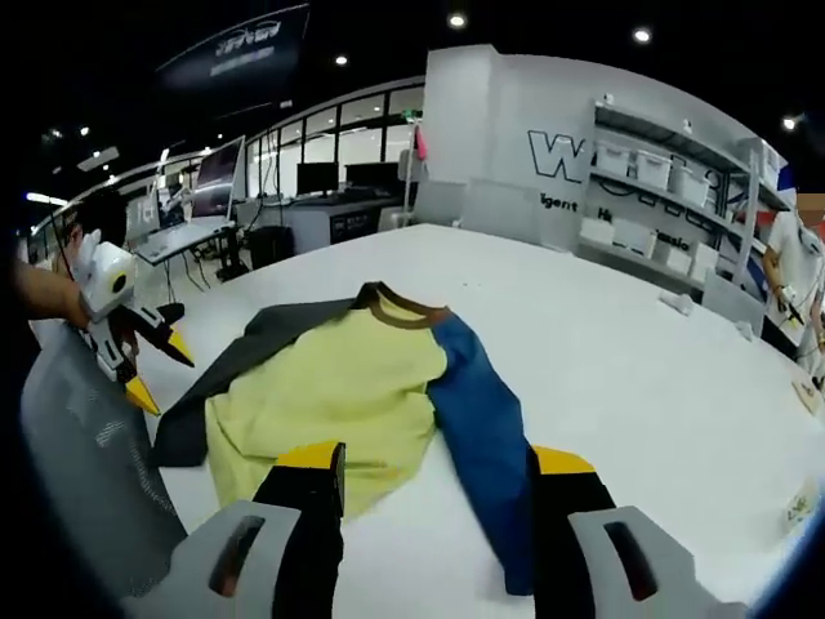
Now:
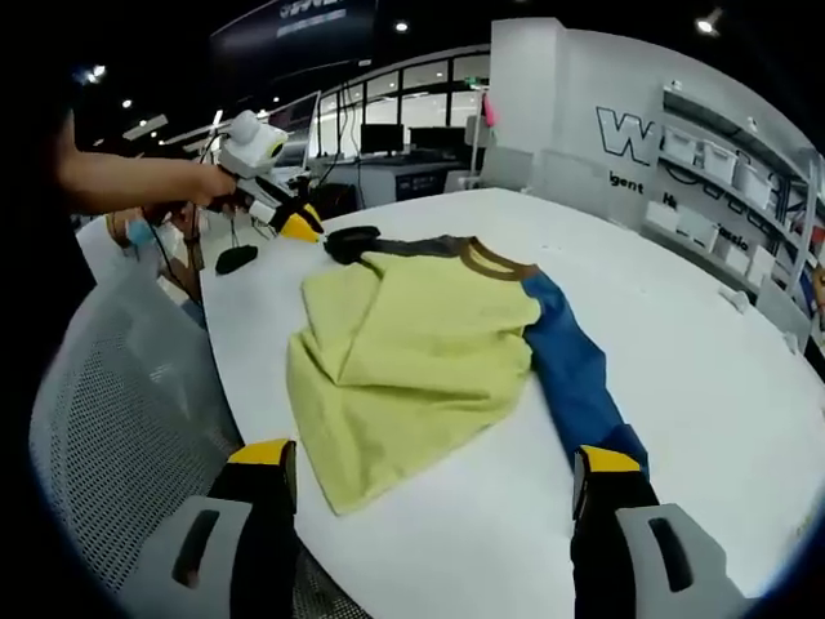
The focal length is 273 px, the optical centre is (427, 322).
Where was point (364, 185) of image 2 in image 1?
[298, 227]
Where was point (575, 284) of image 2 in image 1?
[494, 322]
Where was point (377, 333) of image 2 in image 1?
[280, 401]
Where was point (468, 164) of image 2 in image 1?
[402, 199]
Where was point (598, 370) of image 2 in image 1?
[513, 419]
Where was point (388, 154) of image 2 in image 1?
[323, 193]
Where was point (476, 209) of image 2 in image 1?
[402, 250]
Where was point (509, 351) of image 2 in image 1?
[410, 411]
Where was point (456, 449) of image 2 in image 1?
[357, 516]
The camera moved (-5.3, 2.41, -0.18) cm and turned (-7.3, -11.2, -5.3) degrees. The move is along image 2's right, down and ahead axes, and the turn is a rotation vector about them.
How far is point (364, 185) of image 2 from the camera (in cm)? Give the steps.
In image 1: (298, 227)
Lens distortion: too large to triangulate
Depth ≈ 226.7 cm
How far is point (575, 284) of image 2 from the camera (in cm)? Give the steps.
In image 1: (494, 322)
Lens distortion: too large to triangulate
Depth ≈ 40.4 cm
